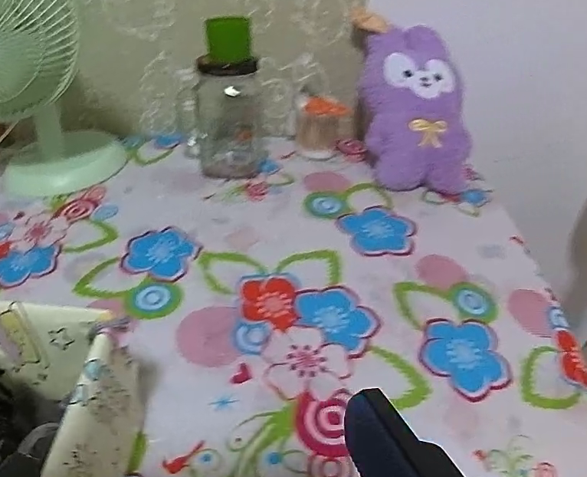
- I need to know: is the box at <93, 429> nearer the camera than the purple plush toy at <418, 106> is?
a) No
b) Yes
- b
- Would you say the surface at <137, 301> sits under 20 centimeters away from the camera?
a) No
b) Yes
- a
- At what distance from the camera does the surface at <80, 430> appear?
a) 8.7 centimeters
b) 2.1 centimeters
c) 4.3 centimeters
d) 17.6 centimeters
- d
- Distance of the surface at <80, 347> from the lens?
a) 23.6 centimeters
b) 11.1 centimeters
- a
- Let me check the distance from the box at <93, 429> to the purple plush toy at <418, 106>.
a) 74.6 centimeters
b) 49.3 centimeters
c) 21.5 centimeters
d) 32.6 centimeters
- b
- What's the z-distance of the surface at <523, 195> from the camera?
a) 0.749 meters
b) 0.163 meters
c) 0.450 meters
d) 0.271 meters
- a
